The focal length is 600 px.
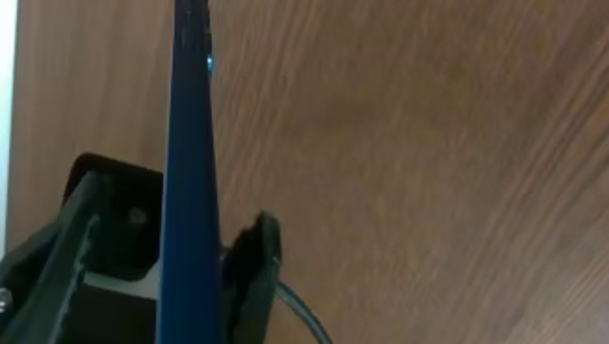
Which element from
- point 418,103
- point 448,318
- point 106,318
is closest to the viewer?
point 106,318

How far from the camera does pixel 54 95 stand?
47.8cm

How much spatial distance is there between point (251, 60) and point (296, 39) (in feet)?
0.12

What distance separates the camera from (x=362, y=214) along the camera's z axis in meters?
0.38

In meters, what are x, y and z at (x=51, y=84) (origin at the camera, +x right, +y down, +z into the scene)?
(-0.211, -0.073, 0.476)

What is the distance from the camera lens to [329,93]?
359 mm

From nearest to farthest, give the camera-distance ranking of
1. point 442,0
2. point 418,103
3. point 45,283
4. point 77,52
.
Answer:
1. point 45,283
2. point 442,0
3. point 418,103
4. point 77,52

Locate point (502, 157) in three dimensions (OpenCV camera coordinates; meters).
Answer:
(0.098, -0.007, 0.325)

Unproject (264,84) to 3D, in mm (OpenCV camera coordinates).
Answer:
(-26, -54, 378)

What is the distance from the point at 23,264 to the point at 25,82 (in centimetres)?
37.6

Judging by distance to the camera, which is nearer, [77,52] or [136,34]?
[136,34]

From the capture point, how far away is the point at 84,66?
448 mm

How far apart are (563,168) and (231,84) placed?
19.4 cm

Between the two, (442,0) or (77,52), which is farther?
(77,52)

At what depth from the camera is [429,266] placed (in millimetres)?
367

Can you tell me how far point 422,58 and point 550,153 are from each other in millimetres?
77

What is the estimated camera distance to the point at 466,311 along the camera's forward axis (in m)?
0.37

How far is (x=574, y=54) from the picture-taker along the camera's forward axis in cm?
29.4

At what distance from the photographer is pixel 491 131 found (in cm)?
32.3

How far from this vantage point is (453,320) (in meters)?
0.37

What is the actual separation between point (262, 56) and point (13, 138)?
0.958 ft

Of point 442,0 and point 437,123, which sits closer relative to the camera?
point 442,0
